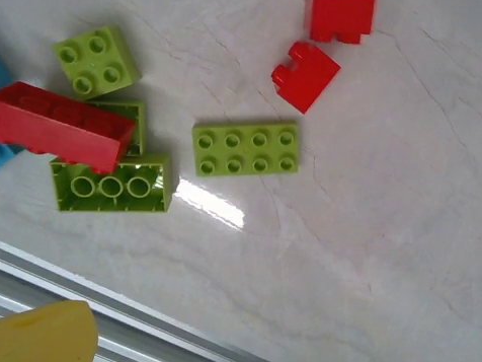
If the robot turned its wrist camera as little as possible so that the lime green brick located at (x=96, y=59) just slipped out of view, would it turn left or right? right
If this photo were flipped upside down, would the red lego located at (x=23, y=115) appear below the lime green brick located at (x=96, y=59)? no
